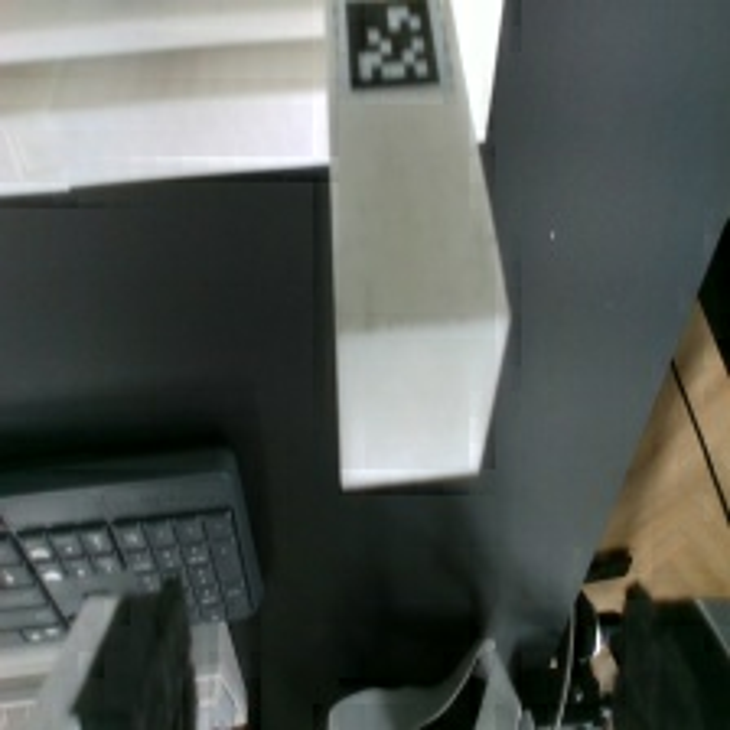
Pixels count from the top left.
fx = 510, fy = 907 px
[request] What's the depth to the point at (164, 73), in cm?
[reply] 19.9
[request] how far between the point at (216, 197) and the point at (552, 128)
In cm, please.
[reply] 16.6
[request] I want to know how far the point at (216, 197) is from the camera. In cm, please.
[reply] 25.5
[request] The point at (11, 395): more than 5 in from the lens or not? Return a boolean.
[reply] true
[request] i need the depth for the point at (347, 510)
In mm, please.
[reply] 390
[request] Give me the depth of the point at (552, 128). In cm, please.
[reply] 25.4
